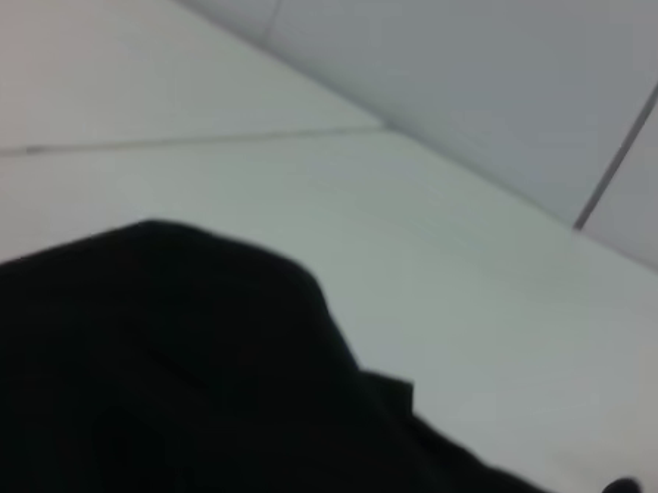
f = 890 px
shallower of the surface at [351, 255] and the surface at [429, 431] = the surface at [429, 431]
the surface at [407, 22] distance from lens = 33.0 inches
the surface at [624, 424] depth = 18.4 inches
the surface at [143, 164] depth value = 20.3 inches
